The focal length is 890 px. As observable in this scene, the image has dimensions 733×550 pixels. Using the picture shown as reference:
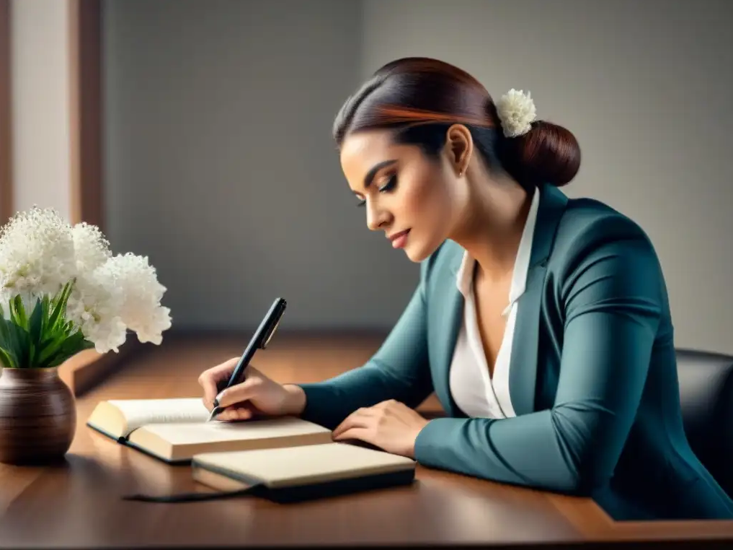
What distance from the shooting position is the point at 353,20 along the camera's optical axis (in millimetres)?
2847

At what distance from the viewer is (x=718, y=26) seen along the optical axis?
283cm

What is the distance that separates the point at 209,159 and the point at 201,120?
13cm

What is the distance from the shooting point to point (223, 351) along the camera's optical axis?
2.27m

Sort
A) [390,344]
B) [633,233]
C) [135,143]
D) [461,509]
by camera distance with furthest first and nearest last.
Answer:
[135,143]
[390,344]
[633,233]
[461,509]

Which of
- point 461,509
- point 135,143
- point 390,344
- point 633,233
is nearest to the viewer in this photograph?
point 461,509

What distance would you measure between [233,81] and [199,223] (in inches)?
18.2

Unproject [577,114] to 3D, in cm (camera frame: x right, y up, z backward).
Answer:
(68, 52, -288)

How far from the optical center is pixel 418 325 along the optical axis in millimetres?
1562

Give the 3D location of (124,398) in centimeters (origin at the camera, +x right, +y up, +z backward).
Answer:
(-45, -23, -166)

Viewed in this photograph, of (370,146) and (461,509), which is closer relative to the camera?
(461,509)

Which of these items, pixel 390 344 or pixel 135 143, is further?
pixel 135 143

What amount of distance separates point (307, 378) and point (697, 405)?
0.77m

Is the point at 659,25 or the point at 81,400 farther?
the point at 659,25

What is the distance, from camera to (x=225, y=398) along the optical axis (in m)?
1.23

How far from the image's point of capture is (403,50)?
114 inches

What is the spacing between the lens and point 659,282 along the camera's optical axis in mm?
1237

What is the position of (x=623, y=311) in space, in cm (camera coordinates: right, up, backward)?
(33, -5, -115)

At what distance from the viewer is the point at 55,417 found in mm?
1102

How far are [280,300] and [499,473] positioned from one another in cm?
41

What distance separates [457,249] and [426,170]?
0.28m

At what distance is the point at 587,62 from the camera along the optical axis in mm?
2878

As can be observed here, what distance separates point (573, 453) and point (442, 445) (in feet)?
0.51
